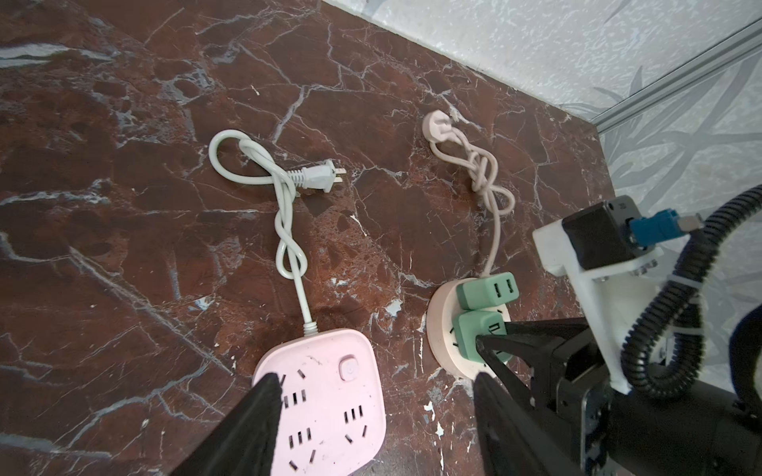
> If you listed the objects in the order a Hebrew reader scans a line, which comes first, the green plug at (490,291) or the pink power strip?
the green plug
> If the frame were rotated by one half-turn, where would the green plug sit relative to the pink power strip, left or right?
left
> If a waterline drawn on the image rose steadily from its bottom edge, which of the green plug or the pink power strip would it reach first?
the pink power strip
